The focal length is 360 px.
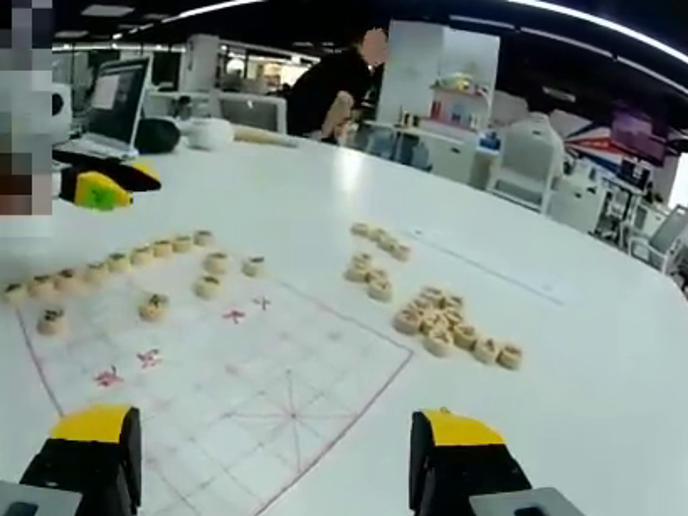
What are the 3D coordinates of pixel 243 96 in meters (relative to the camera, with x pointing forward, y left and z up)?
(1.589, 0.479, 0.812)

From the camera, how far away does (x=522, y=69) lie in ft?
14.13

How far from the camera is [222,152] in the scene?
924 mm

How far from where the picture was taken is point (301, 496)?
0.544 feet

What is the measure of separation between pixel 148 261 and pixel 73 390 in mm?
190

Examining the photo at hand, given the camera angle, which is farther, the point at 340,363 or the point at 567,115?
the point at 567,115

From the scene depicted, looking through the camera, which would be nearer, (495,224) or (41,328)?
(41,328)

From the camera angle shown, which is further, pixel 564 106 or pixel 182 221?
pixel 564 106

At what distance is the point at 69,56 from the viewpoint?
3.57 metres

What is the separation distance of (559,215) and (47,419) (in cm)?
310.1

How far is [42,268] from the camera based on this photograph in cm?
28.1

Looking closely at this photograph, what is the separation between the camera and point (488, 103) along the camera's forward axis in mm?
3510

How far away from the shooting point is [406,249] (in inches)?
19.00

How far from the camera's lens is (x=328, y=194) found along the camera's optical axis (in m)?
0.69

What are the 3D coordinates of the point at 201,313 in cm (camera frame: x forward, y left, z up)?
(29.1, 12.4, -5.0)

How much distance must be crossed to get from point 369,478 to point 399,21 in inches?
228.63

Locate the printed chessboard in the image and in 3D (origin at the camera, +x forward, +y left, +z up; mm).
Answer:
[234, 380], at (234, 75, -89)

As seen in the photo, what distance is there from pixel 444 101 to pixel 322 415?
420.3 cm
